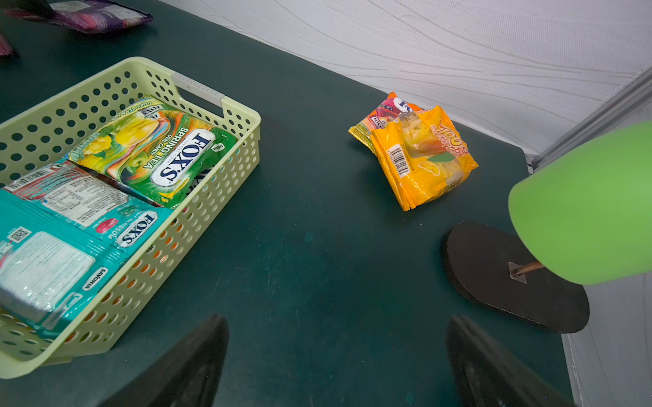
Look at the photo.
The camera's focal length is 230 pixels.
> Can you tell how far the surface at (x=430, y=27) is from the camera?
42.1 cm.
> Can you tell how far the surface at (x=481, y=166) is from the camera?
47.3 cm.
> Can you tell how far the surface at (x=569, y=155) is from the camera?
16.6 cm.
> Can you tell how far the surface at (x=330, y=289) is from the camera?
30.4 cm.
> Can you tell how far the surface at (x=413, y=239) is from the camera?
36.2 cm.
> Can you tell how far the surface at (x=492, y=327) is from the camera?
31.3 cm.
